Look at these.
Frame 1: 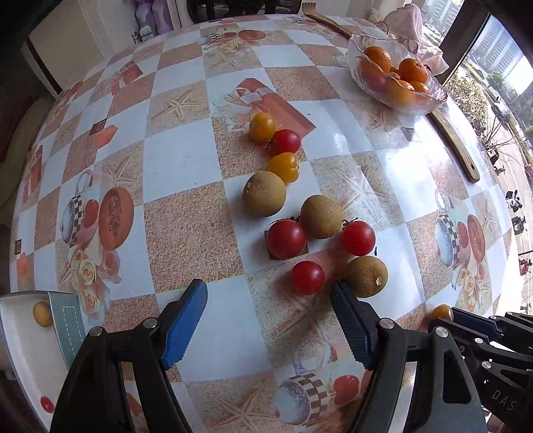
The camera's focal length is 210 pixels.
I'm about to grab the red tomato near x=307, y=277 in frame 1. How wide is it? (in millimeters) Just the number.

20

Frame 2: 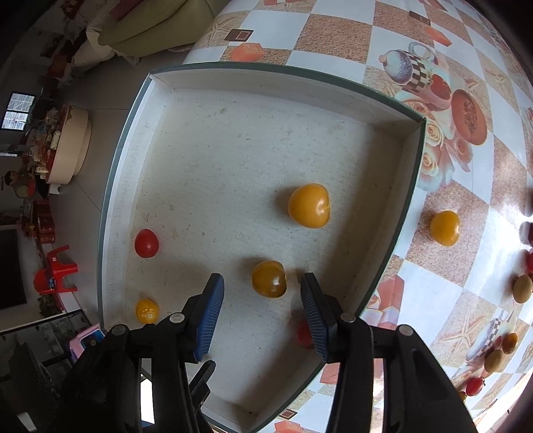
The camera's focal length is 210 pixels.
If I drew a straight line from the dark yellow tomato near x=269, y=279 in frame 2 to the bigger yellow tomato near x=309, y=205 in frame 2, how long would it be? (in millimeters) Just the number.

47

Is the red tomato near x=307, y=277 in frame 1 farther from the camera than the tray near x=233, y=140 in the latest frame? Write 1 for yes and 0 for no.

0

